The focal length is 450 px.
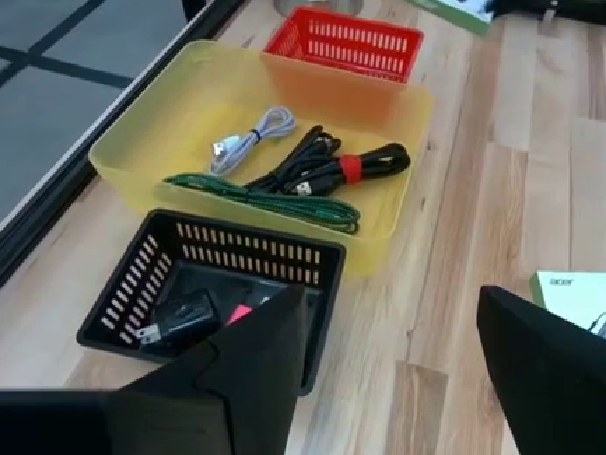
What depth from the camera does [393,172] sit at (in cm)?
43.1

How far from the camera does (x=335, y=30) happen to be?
522 mm

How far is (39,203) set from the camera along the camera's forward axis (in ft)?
1.375

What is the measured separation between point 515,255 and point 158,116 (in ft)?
1.165

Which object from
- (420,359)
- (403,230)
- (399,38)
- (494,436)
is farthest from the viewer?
(399,38)

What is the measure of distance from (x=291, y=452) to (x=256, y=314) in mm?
251

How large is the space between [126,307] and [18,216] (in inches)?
6.04

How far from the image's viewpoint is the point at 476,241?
0.393 metres

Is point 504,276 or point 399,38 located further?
point 399,38

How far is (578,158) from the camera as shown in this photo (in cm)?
44.8

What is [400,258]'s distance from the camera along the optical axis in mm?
387

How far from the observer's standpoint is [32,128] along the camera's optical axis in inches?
70.97

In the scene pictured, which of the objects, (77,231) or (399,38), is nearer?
(77,231)

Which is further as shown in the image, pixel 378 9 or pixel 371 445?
pixel 378 9

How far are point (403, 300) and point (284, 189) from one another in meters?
0.143

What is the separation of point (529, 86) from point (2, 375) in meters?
0.586

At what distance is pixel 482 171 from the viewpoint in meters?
0.442

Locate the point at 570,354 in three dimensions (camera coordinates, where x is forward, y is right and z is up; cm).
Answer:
(6.6, 4.1, -2.0)

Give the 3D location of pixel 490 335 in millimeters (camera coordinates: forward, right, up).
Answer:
(94, 40, -23)

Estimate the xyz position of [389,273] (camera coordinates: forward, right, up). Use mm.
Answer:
(379, 74, -39)

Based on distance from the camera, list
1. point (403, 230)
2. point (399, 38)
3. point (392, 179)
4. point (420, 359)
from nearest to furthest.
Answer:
point (420, 359) → point (403, 230) → point (392, 179) → point (399, 38)

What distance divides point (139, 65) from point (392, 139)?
6.052ft

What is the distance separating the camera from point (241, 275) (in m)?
0.378
